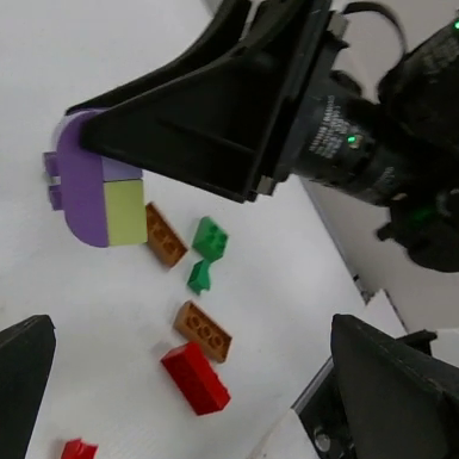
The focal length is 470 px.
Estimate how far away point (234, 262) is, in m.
0.553
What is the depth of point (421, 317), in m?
0.811
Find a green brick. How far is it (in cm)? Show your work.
Pixel: (210, 242)
Endpoints: (197, 229), (223, 253)
Size in the image = √((223 - 197)² + (253 - 229)²) = 35 px
Real size ≈ 3.9 cm
Depth = focal length · real size / size in the image = 470 · 3.9 / 35 = 52.4 cm
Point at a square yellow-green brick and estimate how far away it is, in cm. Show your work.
Pixel: (125, 206)
Endpoints: (122, 180), (128, 243)
Size in the image = √((128 - 122)² + (243 - 180)²) = 63 px
Real size ≈ 3.0 cm
Depth = focal length · real size / size in the image = 470 · 3.0 / 63 = 22.4 cm
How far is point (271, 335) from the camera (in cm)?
55.0
